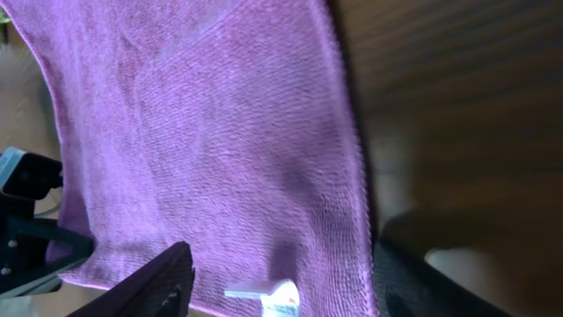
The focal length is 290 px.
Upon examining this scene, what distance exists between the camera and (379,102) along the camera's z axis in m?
0.086

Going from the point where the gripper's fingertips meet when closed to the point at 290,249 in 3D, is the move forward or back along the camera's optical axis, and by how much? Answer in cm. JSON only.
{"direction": "forward", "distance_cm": 2.0}

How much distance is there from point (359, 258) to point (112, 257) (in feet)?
0.682

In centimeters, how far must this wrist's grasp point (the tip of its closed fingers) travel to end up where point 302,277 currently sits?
2.3

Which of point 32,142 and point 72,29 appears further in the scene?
point 32,142

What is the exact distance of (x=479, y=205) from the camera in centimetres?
7.4

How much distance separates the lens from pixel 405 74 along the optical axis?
0.080 meters

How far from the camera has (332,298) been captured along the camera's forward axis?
0.103 metres

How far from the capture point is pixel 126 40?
0.173 m

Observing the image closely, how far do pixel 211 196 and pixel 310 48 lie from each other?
0.275 ft

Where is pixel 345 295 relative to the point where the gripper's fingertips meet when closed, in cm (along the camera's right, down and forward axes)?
(2.3, 1.4, 0.5)

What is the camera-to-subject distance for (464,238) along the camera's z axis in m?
0.078

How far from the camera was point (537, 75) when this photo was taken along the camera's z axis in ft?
0.206

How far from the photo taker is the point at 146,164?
0.179 m

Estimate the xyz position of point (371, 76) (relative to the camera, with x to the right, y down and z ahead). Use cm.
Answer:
(2.8, -2.4, 8.6)

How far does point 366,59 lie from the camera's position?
86 millimetres

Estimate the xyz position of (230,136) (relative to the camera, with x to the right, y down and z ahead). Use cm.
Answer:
(-2.2, -0.9, 12.7)

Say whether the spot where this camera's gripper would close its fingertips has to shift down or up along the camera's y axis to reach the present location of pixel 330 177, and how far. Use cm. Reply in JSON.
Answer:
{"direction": "up", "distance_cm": 2.8}

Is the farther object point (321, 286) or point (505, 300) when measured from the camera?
point (321, 286)

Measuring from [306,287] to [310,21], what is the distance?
0.097 metres

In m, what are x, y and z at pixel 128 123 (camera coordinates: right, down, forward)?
(-0.098, -0.022, 0.185)

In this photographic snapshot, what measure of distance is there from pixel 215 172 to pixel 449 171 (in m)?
0.097

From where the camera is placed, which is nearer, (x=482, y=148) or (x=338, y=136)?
(x=482, y=148)

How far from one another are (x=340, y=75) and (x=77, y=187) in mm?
271

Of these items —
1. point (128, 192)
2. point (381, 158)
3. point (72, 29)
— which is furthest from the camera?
point (72, 29)

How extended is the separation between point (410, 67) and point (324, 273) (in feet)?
0.245

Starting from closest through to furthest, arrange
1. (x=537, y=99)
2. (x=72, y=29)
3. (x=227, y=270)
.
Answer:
(x=537, y=99) < (x=227, y=270) < (x=72, y=29)
